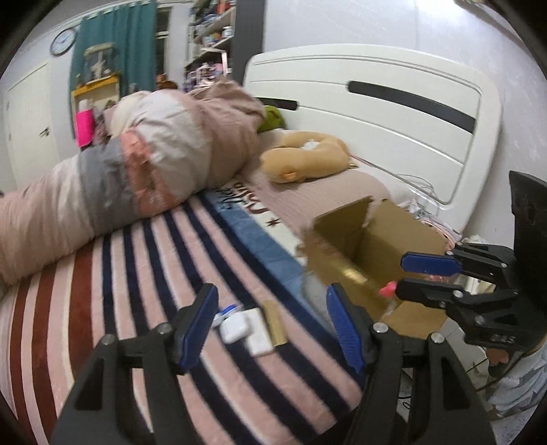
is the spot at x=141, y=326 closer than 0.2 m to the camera Nope.
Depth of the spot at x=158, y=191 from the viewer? 0.531 m.
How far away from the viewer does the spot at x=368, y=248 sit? 0.366 m.
